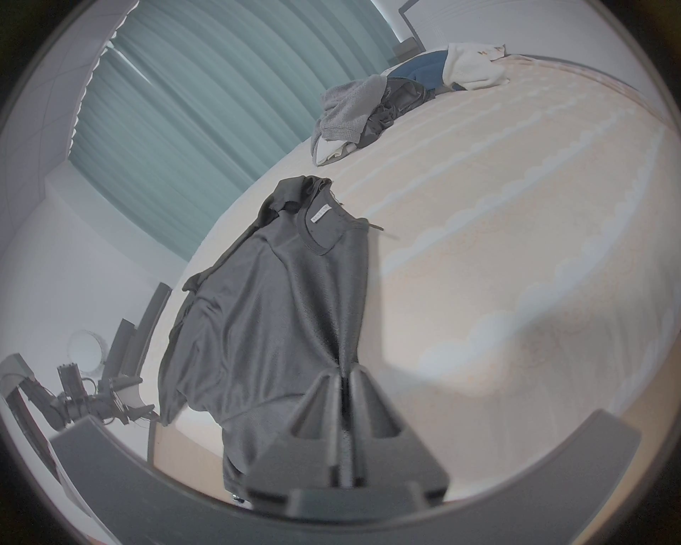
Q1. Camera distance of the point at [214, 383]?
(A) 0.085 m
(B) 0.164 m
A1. B

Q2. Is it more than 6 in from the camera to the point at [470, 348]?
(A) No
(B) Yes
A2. A

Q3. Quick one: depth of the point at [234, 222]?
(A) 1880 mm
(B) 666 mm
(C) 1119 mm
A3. B

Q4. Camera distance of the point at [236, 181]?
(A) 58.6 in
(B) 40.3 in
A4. A

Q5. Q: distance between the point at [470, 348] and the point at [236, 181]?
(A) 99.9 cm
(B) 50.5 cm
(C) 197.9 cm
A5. C

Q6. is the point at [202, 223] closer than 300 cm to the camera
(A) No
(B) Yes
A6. B

